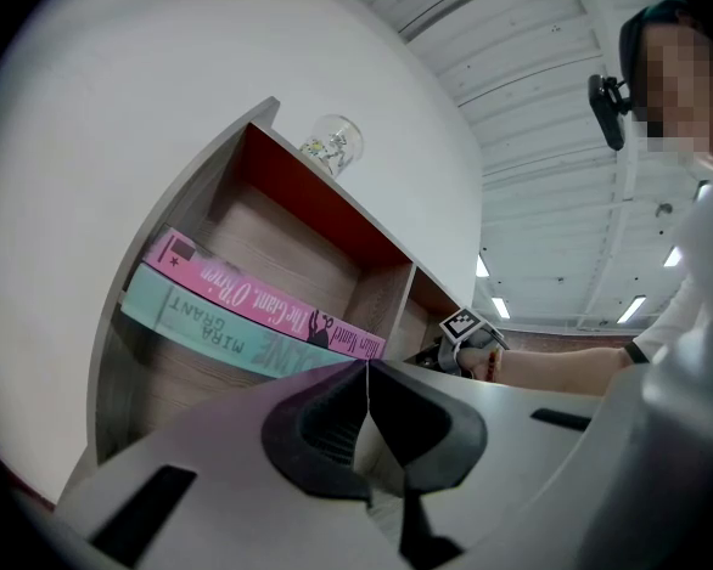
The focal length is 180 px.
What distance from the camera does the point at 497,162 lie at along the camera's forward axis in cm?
121.8

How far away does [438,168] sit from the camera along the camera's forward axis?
0.626m

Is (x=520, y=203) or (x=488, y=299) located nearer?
(x=520, y=203)

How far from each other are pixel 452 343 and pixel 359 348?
17.6 centimetres

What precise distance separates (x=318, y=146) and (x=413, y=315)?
45.3 centimetres

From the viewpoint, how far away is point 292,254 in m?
0.300

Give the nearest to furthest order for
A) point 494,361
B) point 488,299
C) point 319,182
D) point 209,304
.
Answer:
point 209,304
point 319,182
point 494,361
point 488,299

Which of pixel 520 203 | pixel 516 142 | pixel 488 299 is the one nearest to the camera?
pixel 516 142

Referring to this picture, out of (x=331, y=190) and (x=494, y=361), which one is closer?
(x=331, y=190)

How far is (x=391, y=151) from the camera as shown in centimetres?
45.4

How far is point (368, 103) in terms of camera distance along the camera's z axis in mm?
398

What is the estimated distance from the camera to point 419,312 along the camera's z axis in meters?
0.517

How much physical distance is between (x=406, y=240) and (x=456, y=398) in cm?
47.3

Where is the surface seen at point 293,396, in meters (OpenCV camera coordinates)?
(-0.027, 0.048, 0.070)

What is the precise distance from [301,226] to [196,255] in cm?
22.0

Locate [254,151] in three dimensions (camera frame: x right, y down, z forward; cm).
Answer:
(-12.6, -16.0, 17.7)

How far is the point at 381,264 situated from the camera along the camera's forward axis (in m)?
0.338

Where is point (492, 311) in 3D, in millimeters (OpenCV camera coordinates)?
(3697, 783, 4290)

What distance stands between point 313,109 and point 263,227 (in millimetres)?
304

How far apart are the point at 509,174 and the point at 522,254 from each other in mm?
1439

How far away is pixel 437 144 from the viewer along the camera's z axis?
638 millimetres

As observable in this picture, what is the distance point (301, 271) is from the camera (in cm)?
31.0

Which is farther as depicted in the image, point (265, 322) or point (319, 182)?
point (319, 182)
